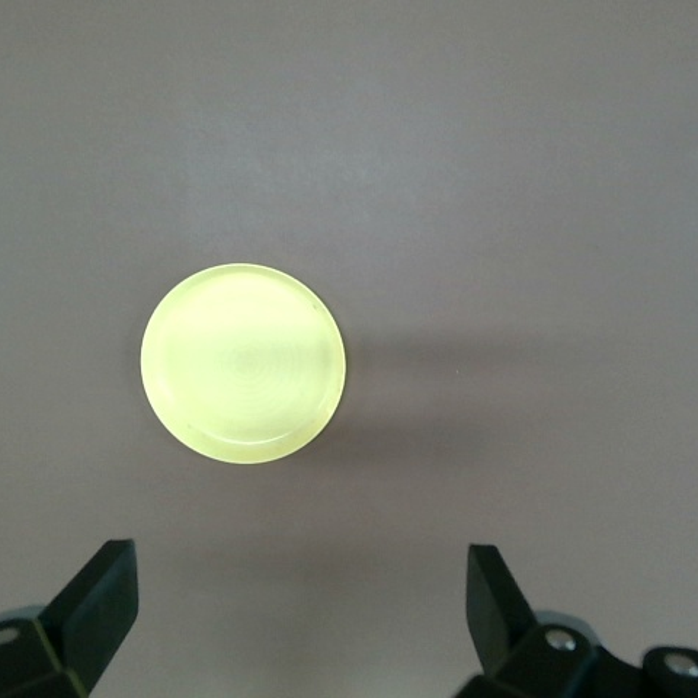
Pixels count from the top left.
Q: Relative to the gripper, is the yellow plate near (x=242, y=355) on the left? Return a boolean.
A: true
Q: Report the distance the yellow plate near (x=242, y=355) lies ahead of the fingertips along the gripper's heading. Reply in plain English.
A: Depth-wise, along the approach, the yellow plate near (x=242, y=355) lies in front of the fingers by 14.4in.
